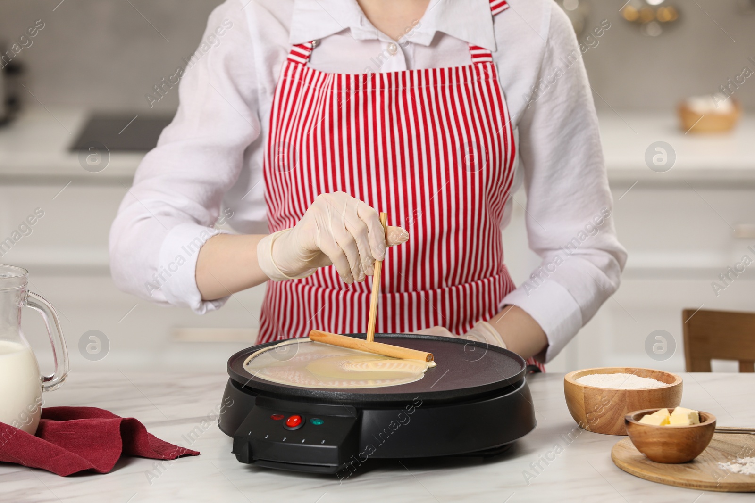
Along the camera's viewing axis, the pale crepe is 4.2ft out.
Along the camera's viewing axis, point column 207, row 115 is 5.3ft out.
Along the camera's viewing axis, the small wooden bowl seen at column 617, row 401 is 4.1ft out.
Along the camera's viewing axis, the white latex glove seen at column 329, row 241 is 4.3ft out.
Along the camera's viewing axis, the black cooking plate is 3.9ft out.
Along the camera's viewing axis, the electric crepe maker is 3.7ft out.
The depth at point column 431, row 61 is 5.3ft.
